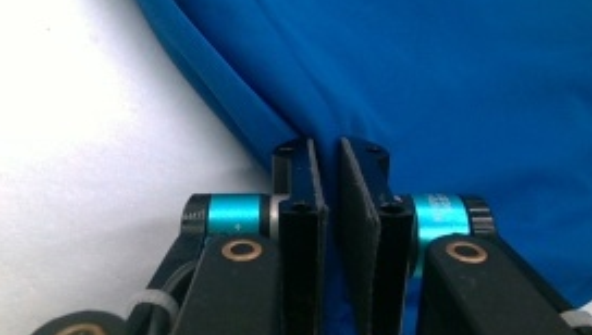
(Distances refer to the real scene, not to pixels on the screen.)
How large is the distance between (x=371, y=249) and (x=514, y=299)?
0.080ft

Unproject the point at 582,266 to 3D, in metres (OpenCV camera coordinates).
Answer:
(0.087, 0.030, 0.144)

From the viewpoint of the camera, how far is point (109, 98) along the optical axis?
114mm

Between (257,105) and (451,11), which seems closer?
(257,105)

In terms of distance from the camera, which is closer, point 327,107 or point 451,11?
point 327,107

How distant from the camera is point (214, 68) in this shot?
105 mm

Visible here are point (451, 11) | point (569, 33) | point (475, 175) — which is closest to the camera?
point (475, 175)

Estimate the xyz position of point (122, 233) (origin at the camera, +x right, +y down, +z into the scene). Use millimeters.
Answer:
(-37, 14, 100)

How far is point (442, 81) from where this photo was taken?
15.3 cm

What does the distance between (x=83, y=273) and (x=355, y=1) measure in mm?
114

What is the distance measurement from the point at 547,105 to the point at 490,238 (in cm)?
11.0

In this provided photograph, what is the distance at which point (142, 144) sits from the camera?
111mm

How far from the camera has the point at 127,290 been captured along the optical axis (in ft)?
0.31

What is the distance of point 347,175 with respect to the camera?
95 millimetres

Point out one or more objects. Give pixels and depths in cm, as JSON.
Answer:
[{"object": "blue cloth", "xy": [497, 53], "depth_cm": 17.1}]

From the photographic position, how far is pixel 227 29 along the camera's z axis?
0.363ft

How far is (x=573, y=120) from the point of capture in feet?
0.57

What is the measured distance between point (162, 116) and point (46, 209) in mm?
34
